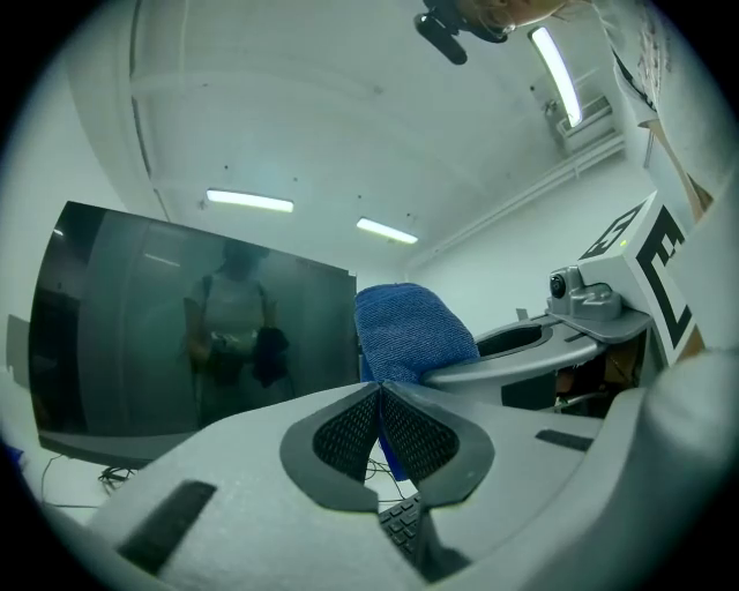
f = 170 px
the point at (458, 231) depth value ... 291.7 centimetres
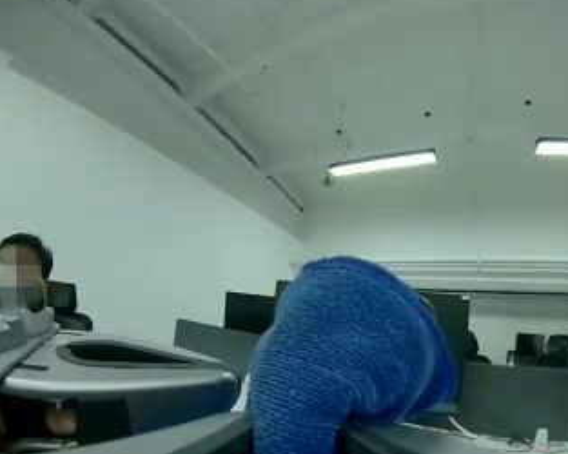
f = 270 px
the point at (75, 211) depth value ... 199.3 centimetres
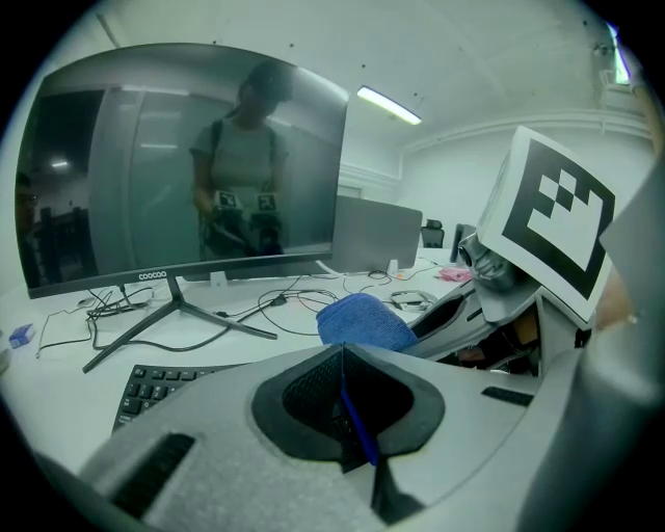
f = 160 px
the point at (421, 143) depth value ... 247.0 centimetres
